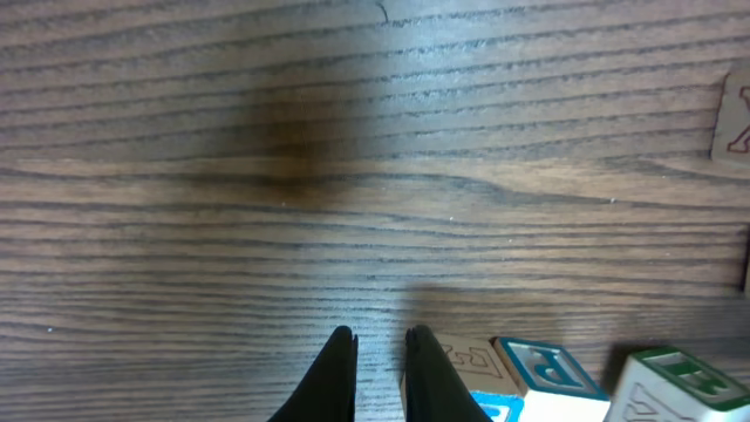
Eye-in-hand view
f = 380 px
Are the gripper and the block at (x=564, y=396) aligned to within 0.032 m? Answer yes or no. no
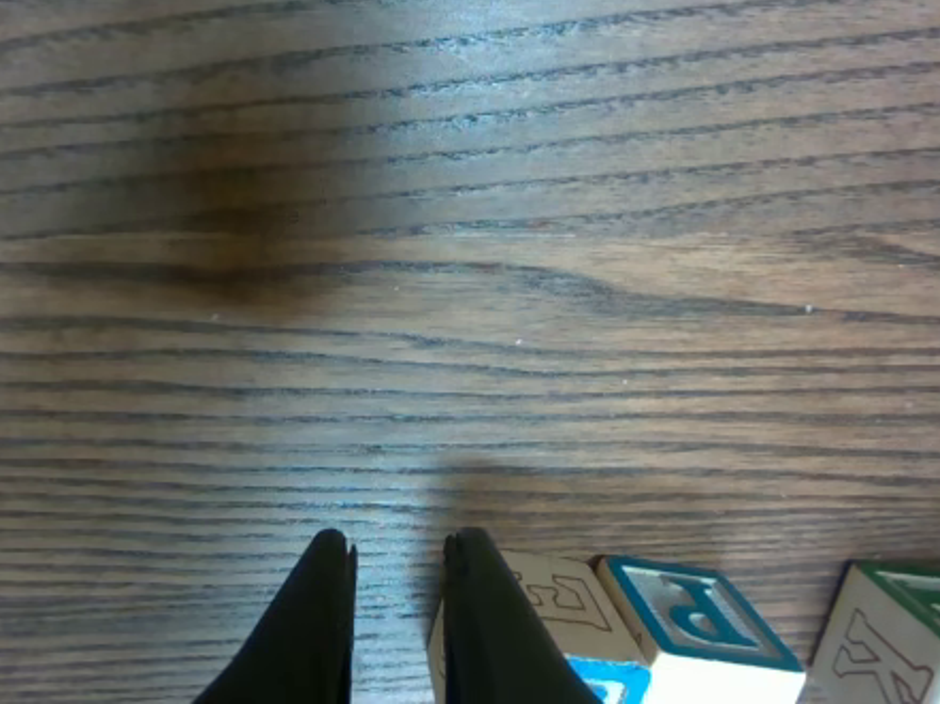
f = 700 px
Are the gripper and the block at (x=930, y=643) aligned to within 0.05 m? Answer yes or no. no
